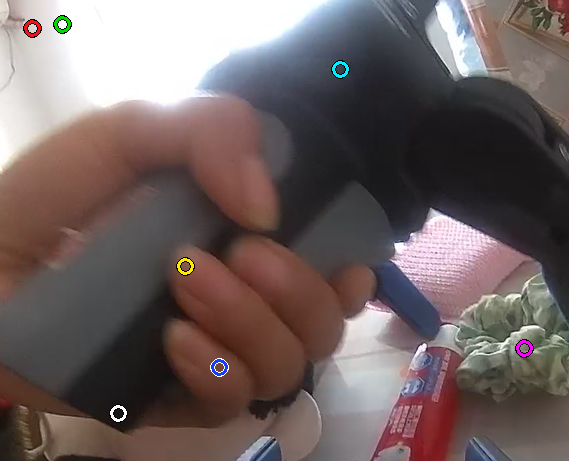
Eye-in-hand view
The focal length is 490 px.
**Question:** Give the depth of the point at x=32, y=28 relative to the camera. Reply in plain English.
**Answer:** The photo places the point at x=32, y=28 at a depth of 3.047 m.

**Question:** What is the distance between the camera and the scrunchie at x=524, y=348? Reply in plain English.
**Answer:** From where the picture was taken, the scrunchie at x=524, y=348 is about 0.182 m away.

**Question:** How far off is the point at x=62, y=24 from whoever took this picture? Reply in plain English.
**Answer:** The distance from the camera to the point at x=62, y=24 is 2.975 m.

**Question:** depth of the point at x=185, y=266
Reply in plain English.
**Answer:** The point at x=185, y=266 sits 0.096 m from the camera.

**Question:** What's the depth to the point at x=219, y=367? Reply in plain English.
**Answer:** The depth of the point at x=219, y=367 is 0.096 m.

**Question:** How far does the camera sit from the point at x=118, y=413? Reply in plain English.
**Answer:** The point at x=118, y=413 sits 0.089 m from the camera.

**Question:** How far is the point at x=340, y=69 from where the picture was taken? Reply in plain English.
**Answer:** Measured from the camera, the point at x=340, y=69 is 0.126 m away.

